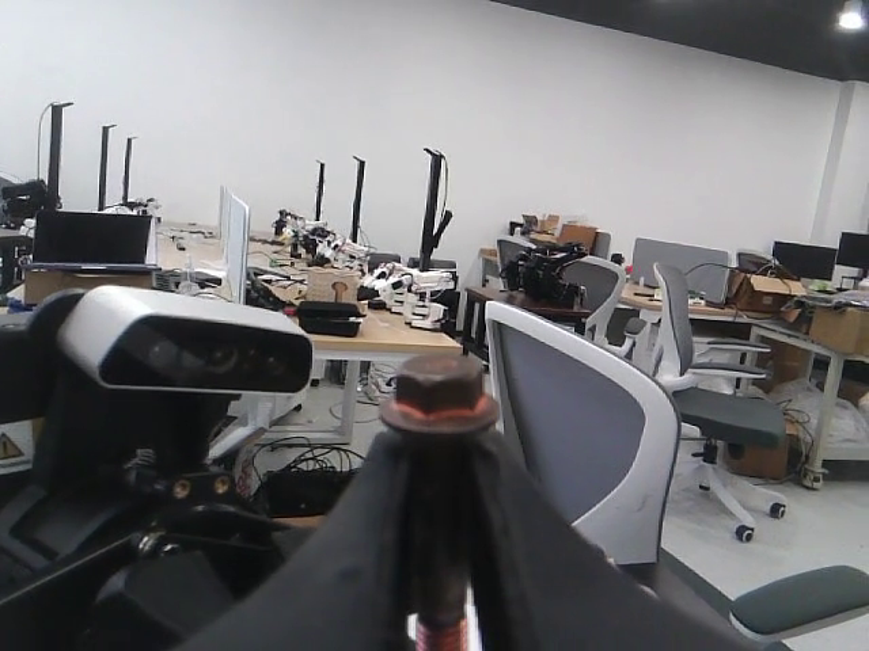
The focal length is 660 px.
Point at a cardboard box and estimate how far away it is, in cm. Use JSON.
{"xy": [765, 294], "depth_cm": 352.8}
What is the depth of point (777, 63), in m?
5.645
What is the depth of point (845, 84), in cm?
582.5
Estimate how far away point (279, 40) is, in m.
4.429
